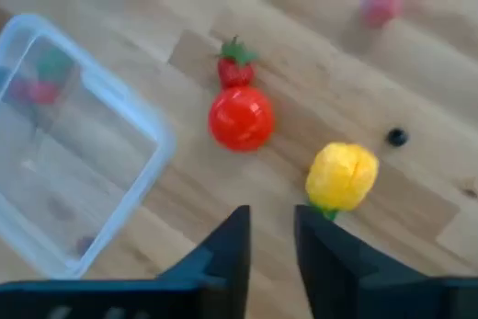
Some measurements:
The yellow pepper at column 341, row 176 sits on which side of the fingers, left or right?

right

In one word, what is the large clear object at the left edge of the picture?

Container

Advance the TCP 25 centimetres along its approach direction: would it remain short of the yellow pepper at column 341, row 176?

nope

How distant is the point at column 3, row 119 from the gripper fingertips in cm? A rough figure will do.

36

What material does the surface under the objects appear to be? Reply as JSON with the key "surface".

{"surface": "wood"}

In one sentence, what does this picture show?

A black gripper hovers over a wooden surface with a clear plastic container, a strawberry, a round red item like a tomato, a yellow pepper-like item and a small dark ball.

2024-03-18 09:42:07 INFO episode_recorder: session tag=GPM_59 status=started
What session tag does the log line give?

GPM_59

